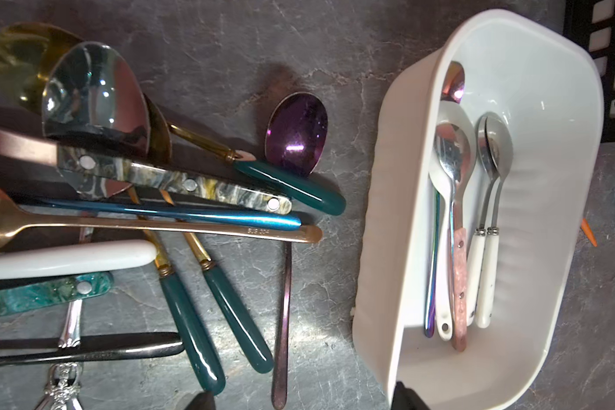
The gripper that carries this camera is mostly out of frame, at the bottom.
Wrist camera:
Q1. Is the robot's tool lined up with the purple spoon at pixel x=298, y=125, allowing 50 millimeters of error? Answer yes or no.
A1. No.

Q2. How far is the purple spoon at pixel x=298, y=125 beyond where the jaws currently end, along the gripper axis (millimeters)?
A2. 115 millimeters.

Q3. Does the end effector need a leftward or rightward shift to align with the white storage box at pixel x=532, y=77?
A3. Right.

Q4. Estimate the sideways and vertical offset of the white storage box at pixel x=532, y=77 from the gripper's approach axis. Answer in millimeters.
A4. 170 millimeters right / 88 millimeters up.

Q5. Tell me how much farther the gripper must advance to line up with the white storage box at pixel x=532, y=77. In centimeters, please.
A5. 18.5 centimeters.

